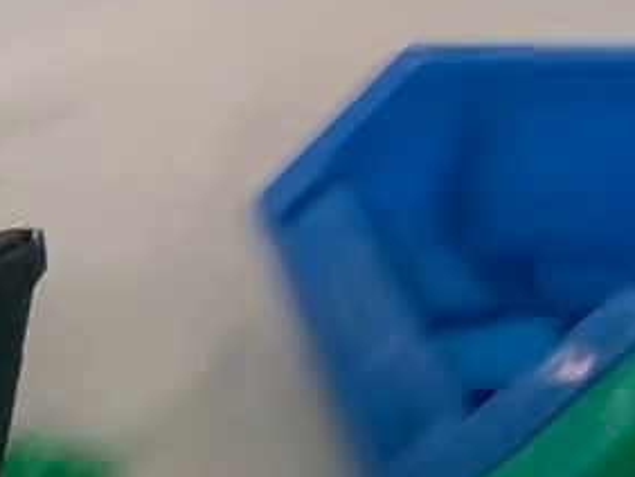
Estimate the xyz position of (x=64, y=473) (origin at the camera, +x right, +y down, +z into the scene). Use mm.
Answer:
(-51, 48, 182)

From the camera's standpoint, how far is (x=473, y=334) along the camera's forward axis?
21.6cm

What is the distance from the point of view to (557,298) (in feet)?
0.864

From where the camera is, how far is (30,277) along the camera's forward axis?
0.097 m

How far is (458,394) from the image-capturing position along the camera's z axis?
6.94 inches

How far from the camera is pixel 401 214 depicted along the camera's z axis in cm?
25.9

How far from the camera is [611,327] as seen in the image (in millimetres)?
151

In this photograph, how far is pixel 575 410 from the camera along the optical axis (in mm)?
148

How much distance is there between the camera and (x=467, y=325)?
22.4 cm

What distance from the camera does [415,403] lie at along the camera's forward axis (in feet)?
0.589
